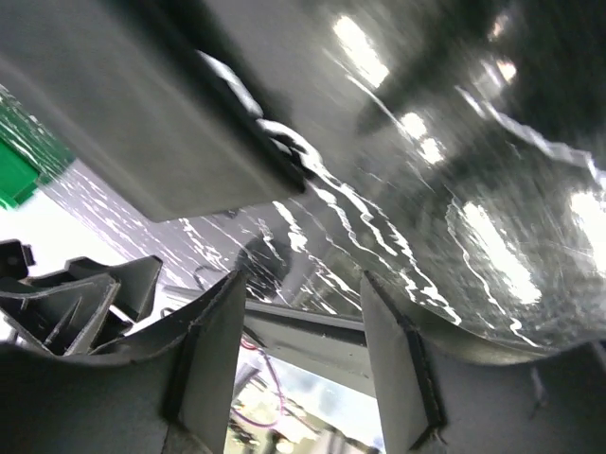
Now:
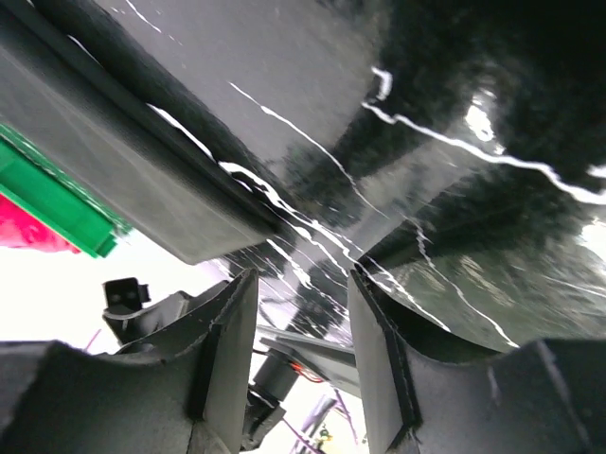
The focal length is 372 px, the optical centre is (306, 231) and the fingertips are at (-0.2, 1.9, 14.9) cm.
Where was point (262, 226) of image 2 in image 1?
[290, 185]
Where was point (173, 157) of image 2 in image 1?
[216, 107]
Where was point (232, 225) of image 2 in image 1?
[259, 181]
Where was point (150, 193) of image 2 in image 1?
[157, 140]
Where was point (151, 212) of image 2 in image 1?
[145, 162]
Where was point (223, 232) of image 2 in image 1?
[237, 188]
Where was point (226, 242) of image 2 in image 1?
[235, 198]
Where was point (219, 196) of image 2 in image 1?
[254, 151]
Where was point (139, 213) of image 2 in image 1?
[127, 161]
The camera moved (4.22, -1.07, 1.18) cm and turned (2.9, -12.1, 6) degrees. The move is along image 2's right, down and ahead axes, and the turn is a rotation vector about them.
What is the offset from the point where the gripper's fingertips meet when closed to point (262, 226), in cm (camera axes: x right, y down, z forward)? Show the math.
In image 1: (290, 185)
Lens distortion: small
With the camera's turn undone = (290, 185) rotated by (-2.9, 12.1, -6) degrees = (365, 201)
Parallax in x = 365 - 262 = 103 px
Pixels from centre = 365 - 306 = 59 px
Depth = (focal length · move right - pixels from centre · move ahead) / parallax = (372 · 4.22 - 59 · 1.18) / 103 = (1569.84 - 69.62) / 103 = 1500.22 / 103 = 14.6 cm
Right of the camera = (x - centre x) · depth / focal length = (262 - 306) · 14.6 / 372 = -1.7 cm
Down from the camera = (y - centre y) · depth / focal length = (226 - 231) · 14.6 / 372 = -0.2 cm
Offset = (right, down, depth) - fingertips = (-1.7, -0.2, 14.6) - (-0.2, 1.9, 14.9) = (-1.5, -2.1, -0.3) cm
Is that point where the fingertips would close? maybe
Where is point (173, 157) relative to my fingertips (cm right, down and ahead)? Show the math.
In image 1: (216, 107)
Lens distortion: small
With the camera's turn undone = (216, 107) rotated by (-2.9, 12.1, -6) degrees = (286, 137)
Parallax in x = 286 - 173 = 113 px
Pixels from centre = 286 - 306 = -20 px
Depth = (focal length · move right - pixels from centre · move ahead) / parallax = (372 · 4.22 - (-20) · 1.18) / 113 = (1569.84 - (-23.6)) / 113 = 1593.44 / 113 = 14.1 cm
Right of the camera = (x - centre x) · depth / focal length = (173 - 306) · 14.1 / 372 = -5.0 cm
Down from the camera = (y - centre y) · depth / focal length = (157 - 231) · 14.1 / 372 = -2.8 cm
Offset = (right, down, depth) - fingertips = (-5.0, -2.8, 14.1) - (-0.2, 1.9, 14.9) = (-4.8, -4.7, -0.8) cm
Is that point where the fingertips would close? no
